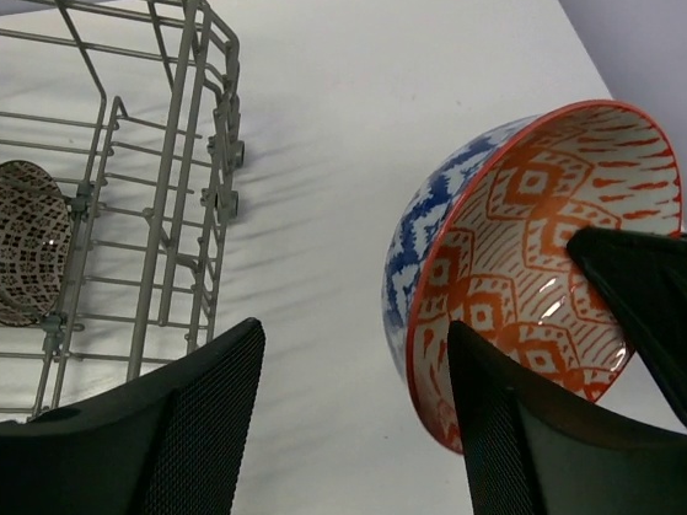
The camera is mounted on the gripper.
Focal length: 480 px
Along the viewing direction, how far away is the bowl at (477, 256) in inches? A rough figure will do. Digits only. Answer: 7
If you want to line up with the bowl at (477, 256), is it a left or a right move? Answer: right
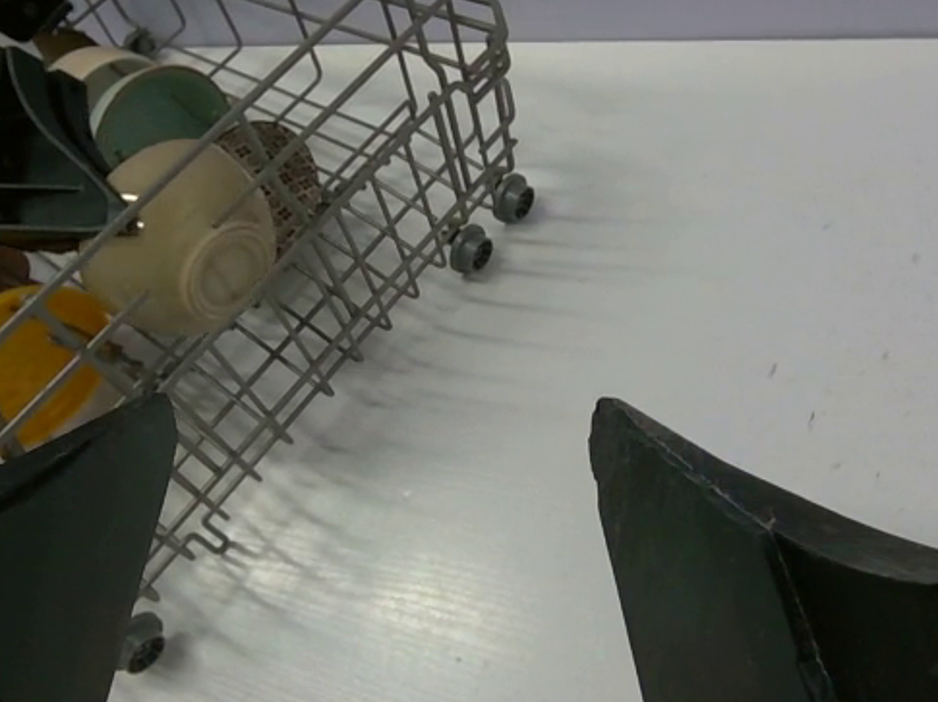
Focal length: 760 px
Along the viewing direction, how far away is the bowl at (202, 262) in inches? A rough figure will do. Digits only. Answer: 15
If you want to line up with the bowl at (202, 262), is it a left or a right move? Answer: left
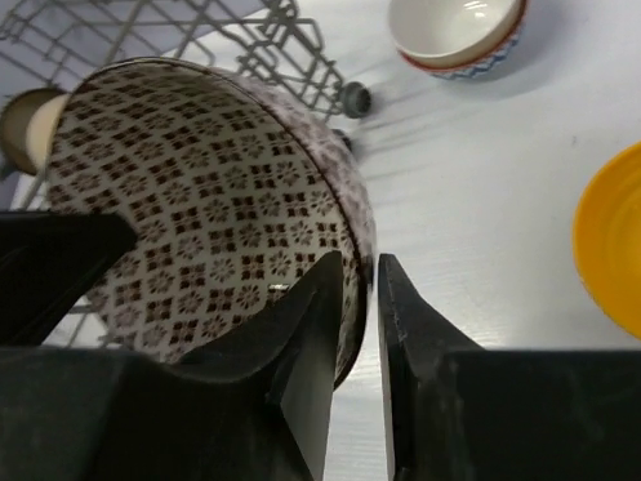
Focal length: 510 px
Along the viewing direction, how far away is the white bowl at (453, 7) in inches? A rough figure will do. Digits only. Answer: 18
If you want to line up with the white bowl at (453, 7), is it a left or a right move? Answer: right
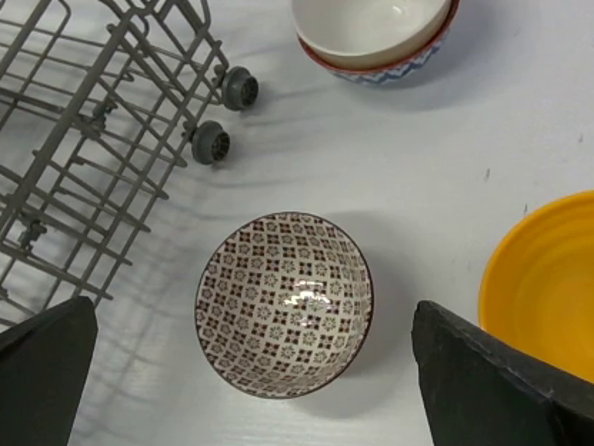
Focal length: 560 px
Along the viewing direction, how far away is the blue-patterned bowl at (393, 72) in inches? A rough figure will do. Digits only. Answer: 15
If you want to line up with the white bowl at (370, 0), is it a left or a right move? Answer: right
